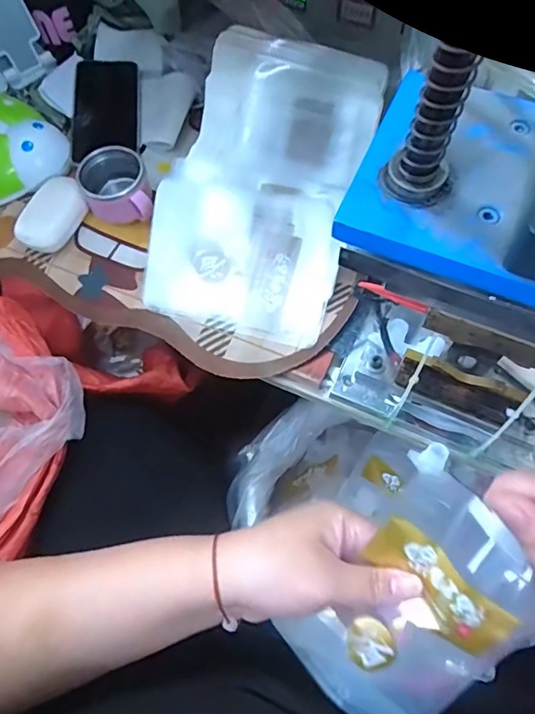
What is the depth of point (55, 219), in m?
0.50
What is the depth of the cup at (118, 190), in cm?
50.8
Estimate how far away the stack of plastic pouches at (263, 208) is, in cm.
48.8
